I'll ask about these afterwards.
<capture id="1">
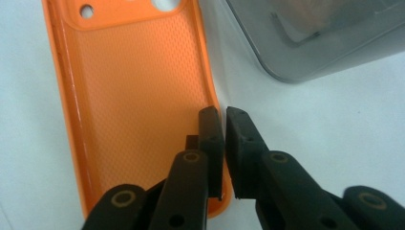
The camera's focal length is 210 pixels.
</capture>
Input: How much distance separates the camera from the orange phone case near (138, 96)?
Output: 0.112 m
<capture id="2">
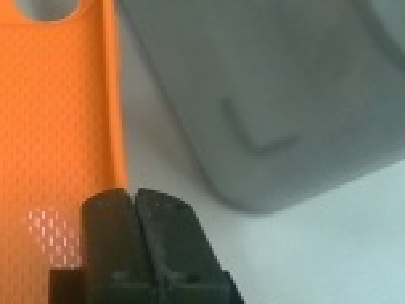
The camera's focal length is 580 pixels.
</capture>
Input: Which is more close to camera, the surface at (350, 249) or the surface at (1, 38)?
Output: The surface at (1, 38)
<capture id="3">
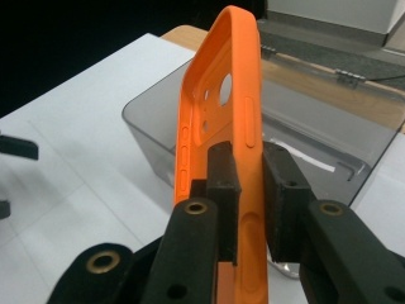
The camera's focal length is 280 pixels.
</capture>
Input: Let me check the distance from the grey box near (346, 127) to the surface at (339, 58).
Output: 1.437 m
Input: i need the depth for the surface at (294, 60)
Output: 0.301 m
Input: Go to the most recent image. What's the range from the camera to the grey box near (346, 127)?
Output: 0.345 m
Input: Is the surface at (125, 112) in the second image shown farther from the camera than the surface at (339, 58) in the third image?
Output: No
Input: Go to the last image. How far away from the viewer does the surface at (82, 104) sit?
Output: 0.482 m
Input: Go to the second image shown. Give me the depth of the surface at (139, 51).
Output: 0.200 m
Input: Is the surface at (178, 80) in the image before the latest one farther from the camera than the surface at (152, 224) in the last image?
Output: No
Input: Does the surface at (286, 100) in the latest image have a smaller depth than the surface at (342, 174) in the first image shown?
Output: No
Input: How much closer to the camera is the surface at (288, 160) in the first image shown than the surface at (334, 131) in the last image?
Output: 0.278 m
